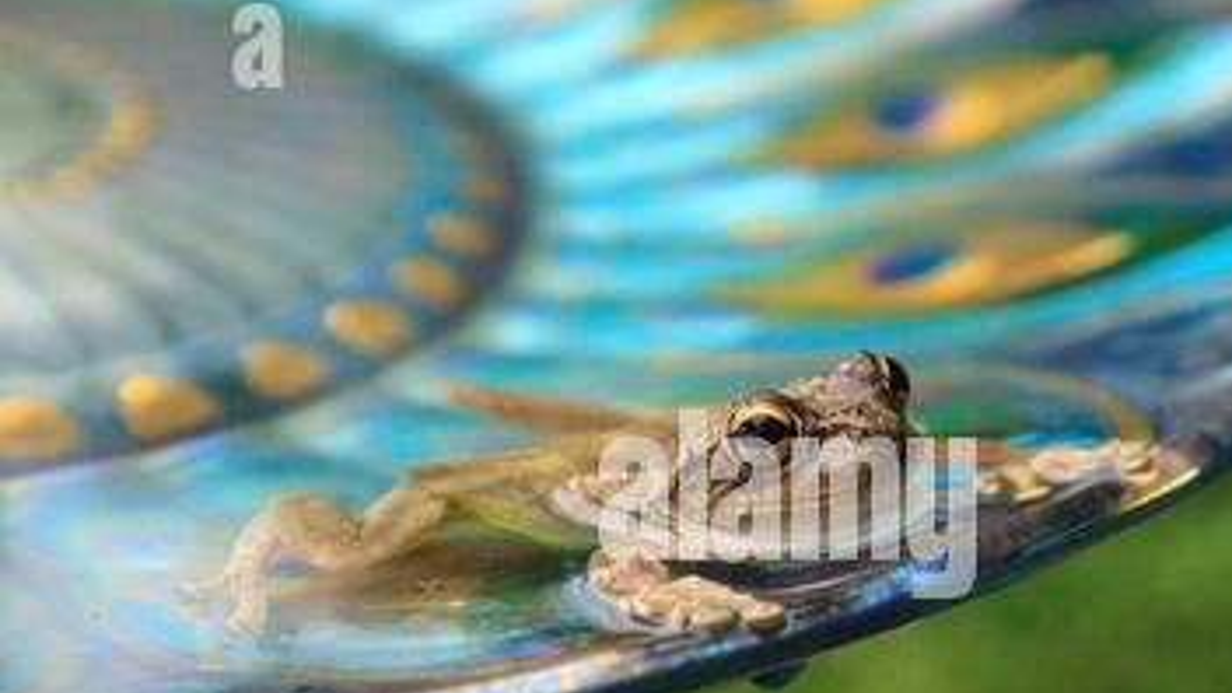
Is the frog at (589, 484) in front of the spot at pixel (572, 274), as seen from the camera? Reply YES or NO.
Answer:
YES.
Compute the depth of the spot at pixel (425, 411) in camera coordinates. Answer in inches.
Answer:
Close to 15.7 inches.
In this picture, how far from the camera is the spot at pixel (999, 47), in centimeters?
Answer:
Close to 47.8 centimeters.
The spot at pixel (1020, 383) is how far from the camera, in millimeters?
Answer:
402 millimeters.
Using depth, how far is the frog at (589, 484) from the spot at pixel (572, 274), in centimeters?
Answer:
The distance is about 7.1 centimeters.
